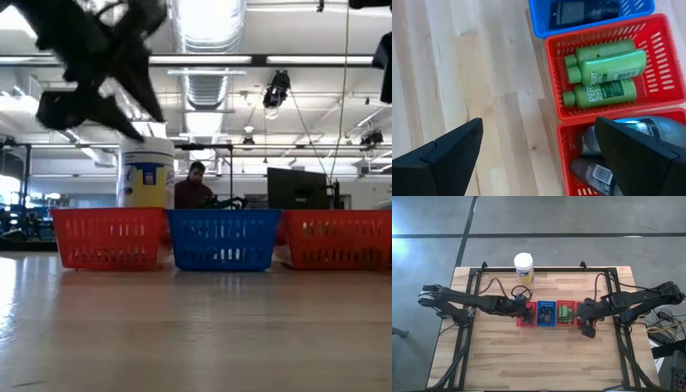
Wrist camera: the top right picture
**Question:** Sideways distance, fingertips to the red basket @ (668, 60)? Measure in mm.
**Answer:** Approximately 167 millimetres right.

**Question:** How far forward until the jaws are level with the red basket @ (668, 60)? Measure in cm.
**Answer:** 12.7 centimetres ahead.

